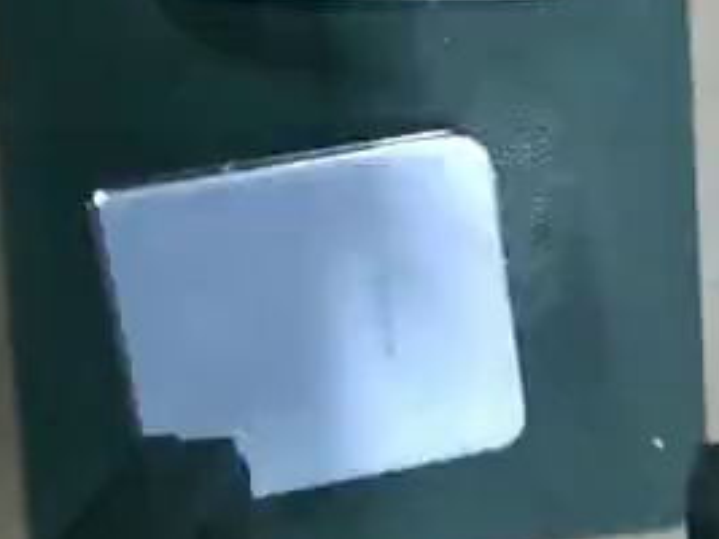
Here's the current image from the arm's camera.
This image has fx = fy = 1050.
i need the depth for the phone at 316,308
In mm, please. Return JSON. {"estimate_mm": 246}
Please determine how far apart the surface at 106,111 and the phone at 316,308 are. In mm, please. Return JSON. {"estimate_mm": 65}
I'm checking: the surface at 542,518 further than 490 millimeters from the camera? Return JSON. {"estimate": false}
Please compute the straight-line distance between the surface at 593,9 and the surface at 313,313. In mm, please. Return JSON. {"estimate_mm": 99}
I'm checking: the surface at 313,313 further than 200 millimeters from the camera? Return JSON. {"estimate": true}
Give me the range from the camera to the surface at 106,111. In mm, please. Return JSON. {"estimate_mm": 247}
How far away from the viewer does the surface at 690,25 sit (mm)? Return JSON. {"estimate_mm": 247}
